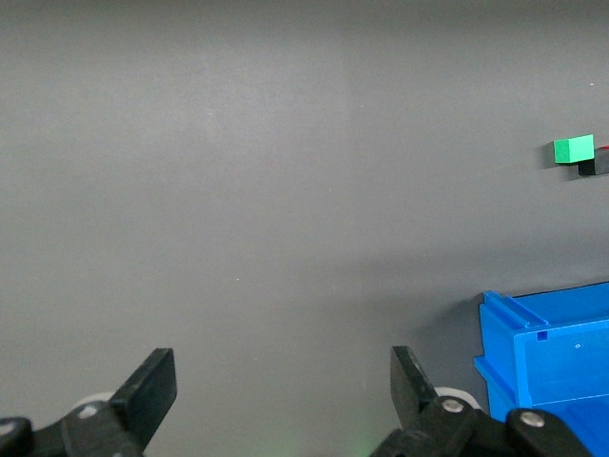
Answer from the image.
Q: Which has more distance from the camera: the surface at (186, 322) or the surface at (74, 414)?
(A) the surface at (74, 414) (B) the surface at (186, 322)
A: B
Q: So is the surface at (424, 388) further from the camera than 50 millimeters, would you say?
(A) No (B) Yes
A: B
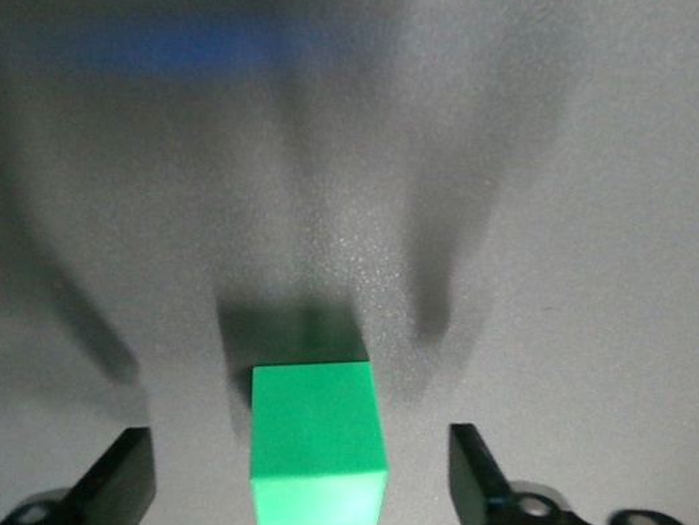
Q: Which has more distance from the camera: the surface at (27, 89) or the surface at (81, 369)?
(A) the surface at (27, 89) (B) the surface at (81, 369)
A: B
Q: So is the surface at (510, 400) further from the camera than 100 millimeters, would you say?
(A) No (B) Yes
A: B
